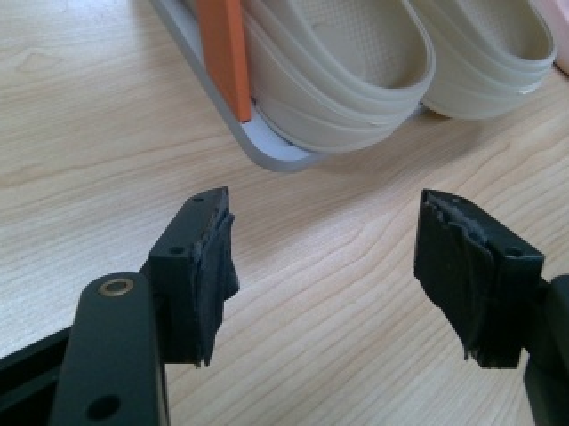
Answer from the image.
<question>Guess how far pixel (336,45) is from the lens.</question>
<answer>Around 20.6 cm</answer>
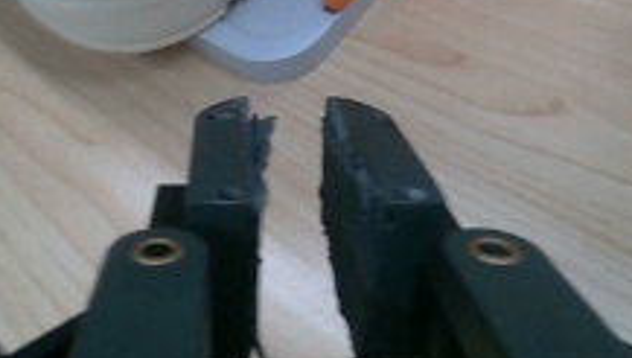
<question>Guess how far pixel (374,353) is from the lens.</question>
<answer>Around 8.5 cm</answer>
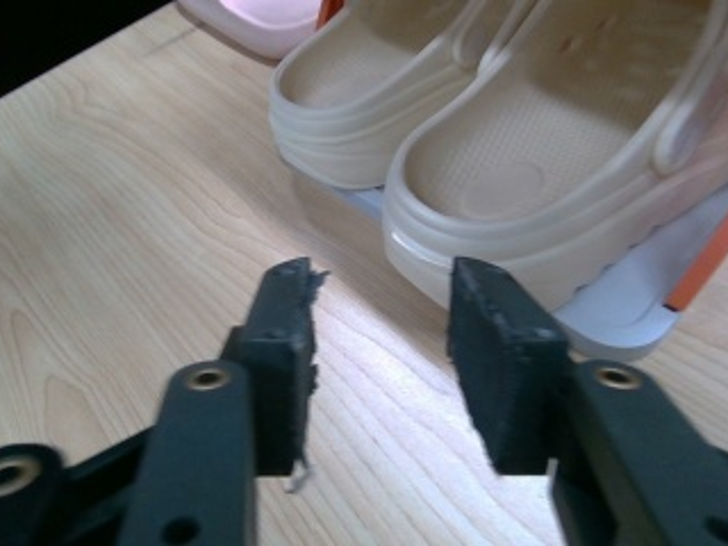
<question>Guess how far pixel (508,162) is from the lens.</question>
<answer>Around 21.7 cm</answer>
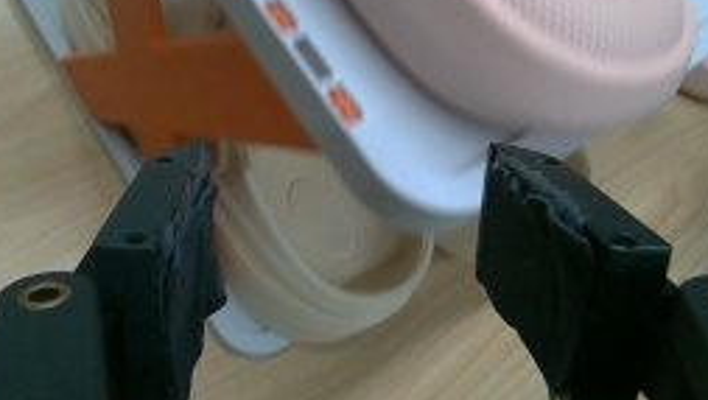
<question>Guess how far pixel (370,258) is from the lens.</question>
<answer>Around 27.1 cm</answer>
